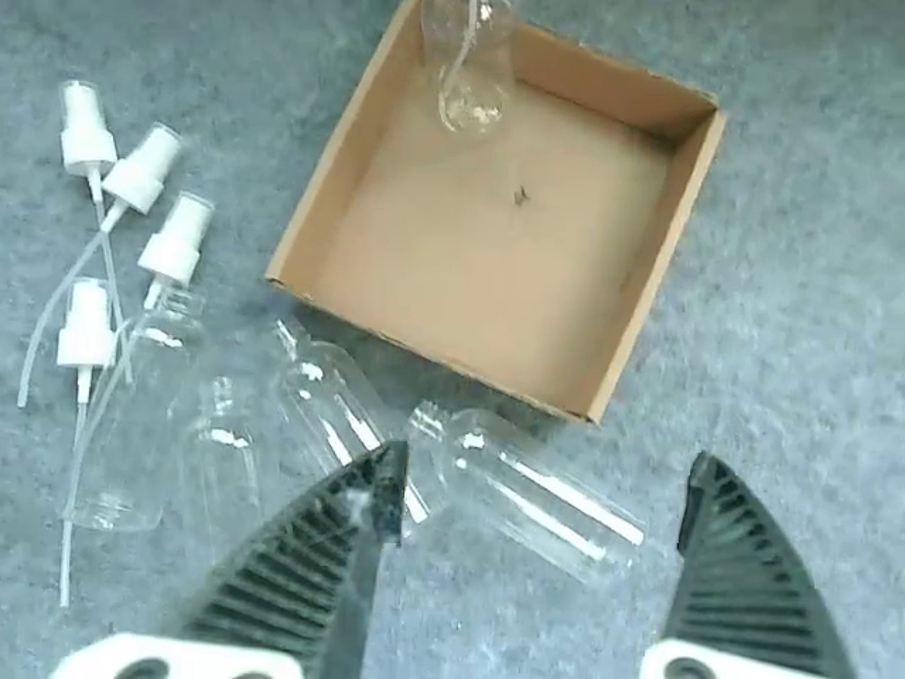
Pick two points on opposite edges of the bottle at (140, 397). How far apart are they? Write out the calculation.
True span ≈ 11.2 cm
Edge pixels: (108, 529), (165, 294)
Apparent span = √((165 - 108)² + (529 - 294)²) = 242 px
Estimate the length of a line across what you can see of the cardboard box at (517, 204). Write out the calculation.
True span ≈ 15.2 cm
Edge pixels: (338, 126), (664, 269)
Apparent span = √((664 - 338)² + (269 - 126)²) = 356 px
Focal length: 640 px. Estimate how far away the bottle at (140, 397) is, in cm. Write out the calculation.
Distance from the camera = focal length · true span / apparent span = 640 · 11.2 / 242 = 29.6 cm
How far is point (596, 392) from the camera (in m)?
0.260
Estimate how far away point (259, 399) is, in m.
0.301
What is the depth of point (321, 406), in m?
0.301
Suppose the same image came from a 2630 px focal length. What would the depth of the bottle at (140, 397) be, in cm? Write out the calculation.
Distance from the camera = focal length · true span / apparent span = 2630 · 11.2 / 242 = 121.7 cm
